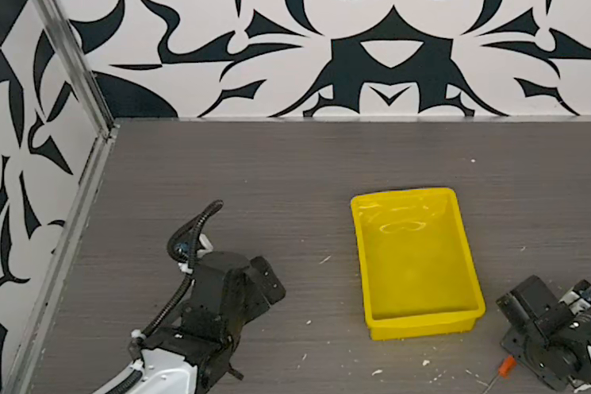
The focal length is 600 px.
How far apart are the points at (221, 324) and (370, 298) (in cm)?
28.0
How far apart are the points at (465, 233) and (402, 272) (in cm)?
12.4
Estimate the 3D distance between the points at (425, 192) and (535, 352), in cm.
37.3
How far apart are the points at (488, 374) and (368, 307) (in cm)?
20.6
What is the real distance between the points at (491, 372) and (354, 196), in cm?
35.7
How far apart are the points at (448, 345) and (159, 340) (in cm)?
46.2
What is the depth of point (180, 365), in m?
0.607
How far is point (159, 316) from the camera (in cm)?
68.7
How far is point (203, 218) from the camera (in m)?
0.675
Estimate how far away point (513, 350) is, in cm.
82.6
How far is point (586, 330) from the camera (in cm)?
65.1
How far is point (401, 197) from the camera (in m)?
1.026
